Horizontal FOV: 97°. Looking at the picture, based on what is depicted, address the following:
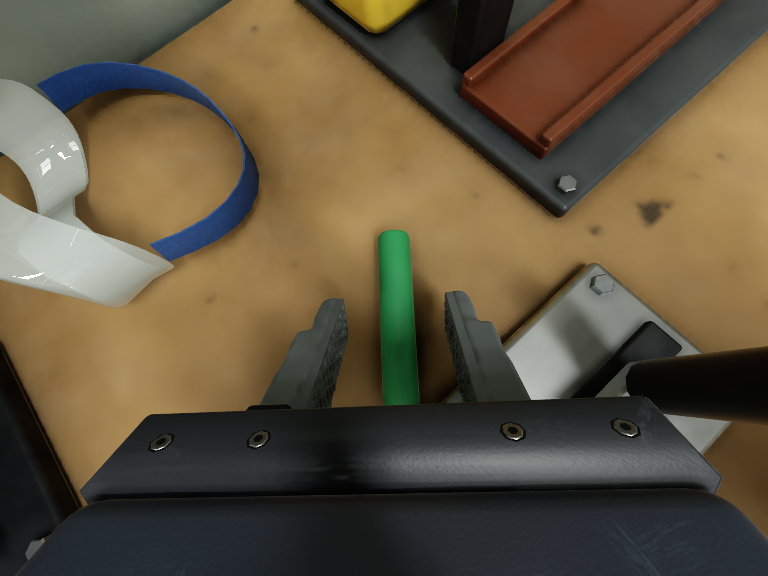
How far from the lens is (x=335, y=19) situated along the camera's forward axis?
26.3 cm

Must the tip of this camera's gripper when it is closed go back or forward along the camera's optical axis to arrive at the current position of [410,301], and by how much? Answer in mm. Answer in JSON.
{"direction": "forward", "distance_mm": 32}

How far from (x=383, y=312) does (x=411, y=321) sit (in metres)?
0.02

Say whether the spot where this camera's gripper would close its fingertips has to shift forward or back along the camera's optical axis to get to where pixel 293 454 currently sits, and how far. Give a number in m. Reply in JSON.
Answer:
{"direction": "back", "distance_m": 0.098}

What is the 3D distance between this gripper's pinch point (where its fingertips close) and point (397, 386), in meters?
0.04

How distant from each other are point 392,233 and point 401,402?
0.10 m

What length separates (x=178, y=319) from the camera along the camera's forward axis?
220mm

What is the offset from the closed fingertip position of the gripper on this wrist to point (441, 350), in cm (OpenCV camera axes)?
(2.8, 2.5, 3.8)

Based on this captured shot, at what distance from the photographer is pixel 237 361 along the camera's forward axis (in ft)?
0.69

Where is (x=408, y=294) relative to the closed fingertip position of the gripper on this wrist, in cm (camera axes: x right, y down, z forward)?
(0.9, -0.8, 3.2)

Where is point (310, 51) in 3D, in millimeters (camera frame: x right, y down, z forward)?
(-59, -189, 274)

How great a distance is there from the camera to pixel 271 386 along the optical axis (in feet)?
0.34

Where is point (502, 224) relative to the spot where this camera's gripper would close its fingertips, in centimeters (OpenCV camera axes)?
(7.1, -5.3, 5.7)

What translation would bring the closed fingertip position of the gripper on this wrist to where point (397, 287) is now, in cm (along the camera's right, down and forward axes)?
(0.2, -1.2, 3.0)

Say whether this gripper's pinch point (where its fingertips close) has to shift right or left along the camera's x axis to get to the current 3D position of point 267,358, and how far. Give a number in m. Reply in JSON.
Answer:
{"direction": "left", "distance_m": 0.076}

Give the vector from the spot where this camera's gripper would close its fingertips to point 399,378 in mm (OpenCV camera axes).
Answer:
(3, 35, 16)

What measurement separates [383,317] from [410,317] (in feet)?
0.05

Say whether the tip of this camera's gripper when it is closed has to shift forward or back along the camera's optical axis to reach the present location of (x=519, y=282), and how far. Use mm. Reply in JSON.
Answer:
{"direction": "forward", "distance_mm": 46}

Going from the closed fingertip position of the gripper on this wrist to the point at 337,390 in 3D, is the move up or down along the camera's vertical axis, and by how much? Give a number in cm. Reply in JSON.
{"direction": "down", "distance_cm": 4.8}

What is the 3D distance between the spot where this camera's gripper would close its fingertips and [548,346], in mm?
88
